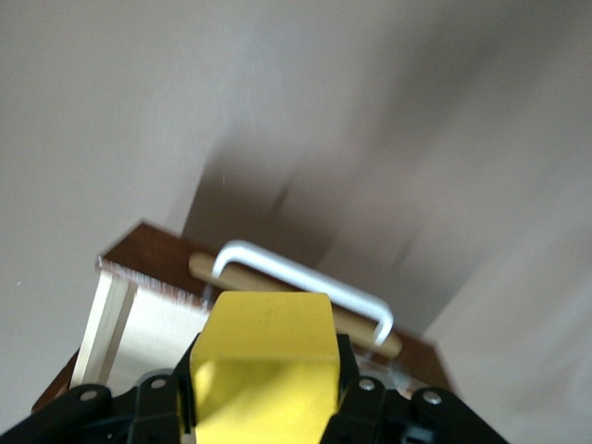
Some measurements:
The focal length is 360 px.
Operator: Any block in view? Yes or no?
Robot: yes
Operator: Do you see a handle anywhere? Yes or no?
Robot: yes
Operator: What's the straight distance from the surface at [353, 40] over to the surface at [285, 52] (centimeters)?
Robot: 6.8 cm
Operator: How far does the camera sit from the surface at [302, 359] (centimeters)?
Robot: 12.5 cm
